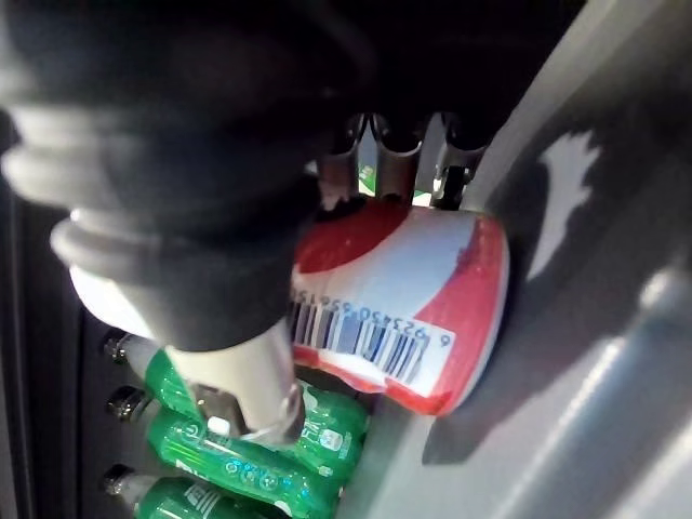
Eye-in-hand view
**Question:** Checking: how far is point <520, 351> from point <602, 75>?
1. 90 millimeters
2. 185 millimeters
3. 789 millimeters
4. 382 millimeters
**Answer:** 1. 90 millimeters

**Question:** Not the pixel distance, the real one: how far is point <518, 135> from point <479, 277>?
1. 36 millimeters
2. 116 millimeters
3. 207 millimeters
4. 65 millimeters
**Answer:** 2. 116 millimeters

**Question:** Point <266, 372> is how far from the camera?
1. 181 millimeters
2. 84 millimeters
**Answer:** 2. 84 millimeters

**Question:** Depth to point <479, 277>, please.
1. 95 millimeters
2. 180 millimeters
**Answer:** 1. 95 millimeters

